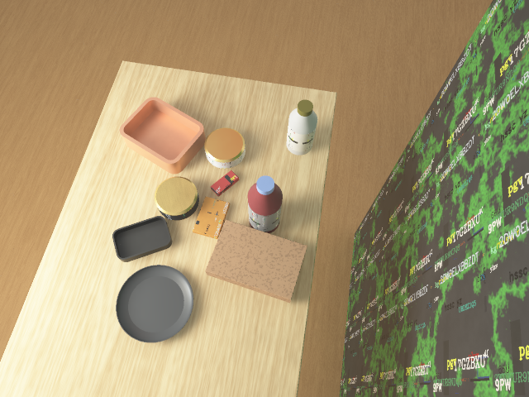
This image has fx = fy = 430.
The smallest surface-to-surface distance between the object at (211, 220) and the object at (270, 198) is 2 inches.
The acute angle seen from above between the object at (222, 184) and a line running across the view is 43 deg.
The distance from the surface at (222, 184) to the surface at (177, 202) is 4 inches.
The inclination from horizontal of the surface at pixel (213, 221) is 0 deg.
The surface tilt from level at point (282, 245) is 0 deg.
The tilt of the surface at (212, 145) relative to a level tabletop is 0 deg.
